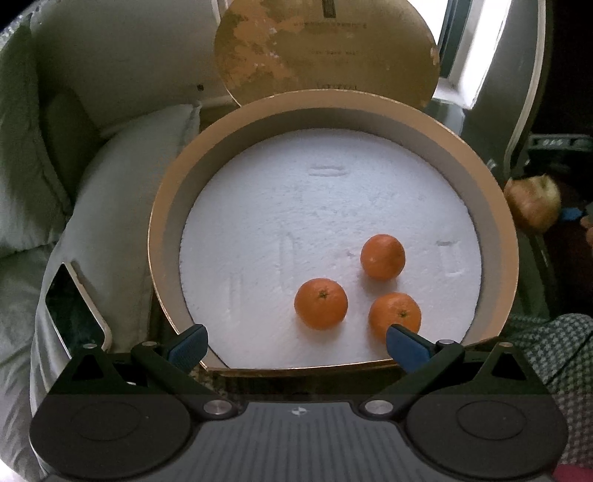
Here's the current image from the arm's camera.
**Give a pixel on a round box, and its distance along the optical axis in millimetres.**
497,208, 243 mm

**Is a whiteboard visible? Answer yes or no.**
No

